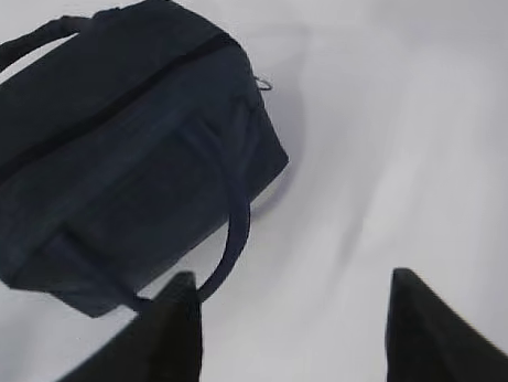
In the photo, the zipper at [84, 131] is found to the left of the gripper.
Ignoring sideways offset, the zipper at [84, 131] is ahead of the fingertips along the tool axis by 23.8 centimeters.
